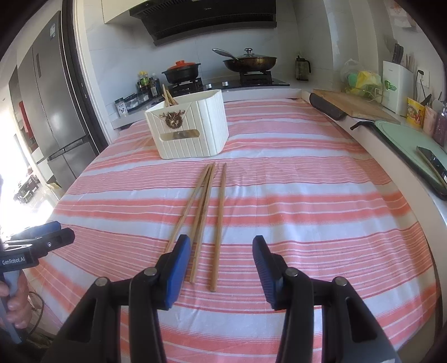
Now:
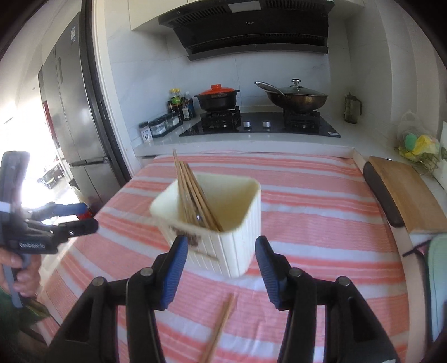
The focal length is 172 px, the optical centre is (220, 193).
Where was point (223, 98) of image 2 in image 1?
[187, 70]
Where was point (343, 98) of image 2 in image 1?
[293, 61]
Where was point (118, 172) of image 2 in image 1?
[98, 146]
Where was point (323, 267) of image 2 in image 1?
[284, 141]
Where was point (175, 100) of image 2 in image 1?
[144, 81]
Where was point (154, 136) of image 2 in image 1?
[128, 110]
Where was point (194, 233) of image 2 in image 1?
[179, 109]
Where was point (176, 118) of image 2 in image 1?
[146, 95]
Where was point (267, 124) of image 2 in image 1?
[226, 83]
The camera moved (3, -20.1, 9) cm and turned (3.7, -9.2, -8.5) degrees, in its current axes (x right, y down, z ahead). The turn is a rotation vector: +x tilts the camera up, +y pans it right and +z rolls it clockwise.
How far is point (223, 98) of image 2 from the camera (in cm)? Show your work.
Same point in image 1: (187, 70)
Lens distortion: too large to triangulate
Estimated depth: about 77.8 cm
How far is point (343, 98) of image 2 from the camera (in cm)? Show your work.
Same point in image 1: (293, 61)
Lens distortion: too large to triangulate
Estimated depth: about 77.6 cm
